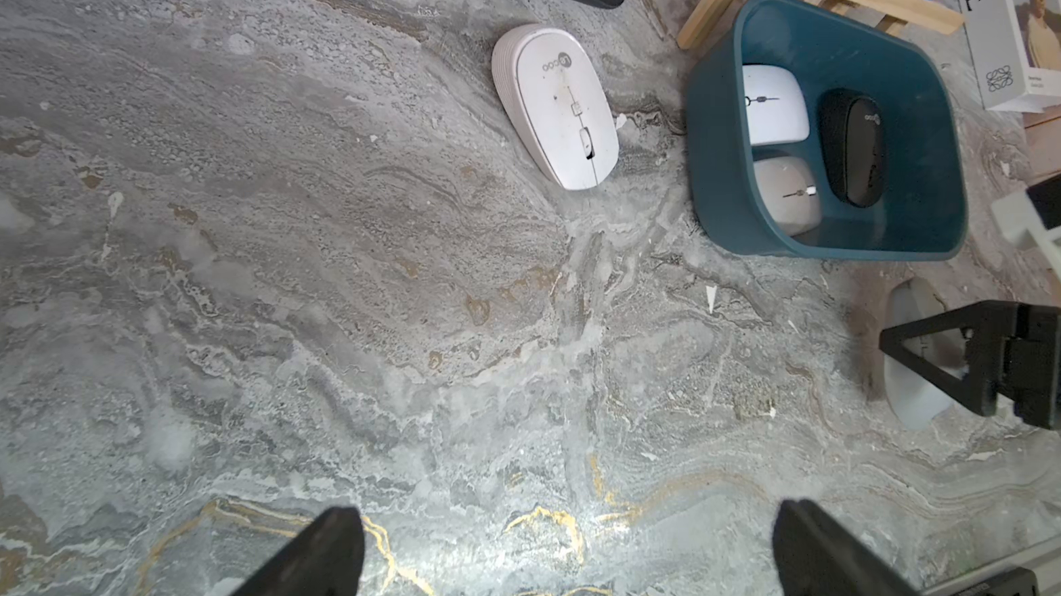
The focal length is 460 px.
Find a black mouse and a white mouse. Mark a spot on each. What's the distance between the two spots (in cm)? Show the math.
Black mouse: pixel (852, 148), depth ≈ 37.2 cm
White mouse: pixel (774, 105), depth ≈ 33.1 cm
Difference in the image plane ≈ 8.5 cm
Depth difference = 37.2 - 33.1 = 4.1 cm
Distance = √(difference in the image plane² + depth difference²) = √(8.5² + 4.1²) = 9.4 cm
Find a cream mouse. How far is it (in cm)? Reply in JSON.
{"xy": [789, 193], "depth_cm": 32.8}
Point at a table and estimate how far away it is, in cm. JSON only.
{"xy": [283, 266], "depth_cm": 21.4}
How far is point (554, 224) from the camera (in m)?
0.275
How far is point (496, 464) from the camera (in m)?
0.241
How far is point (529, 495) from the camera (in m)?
0.246
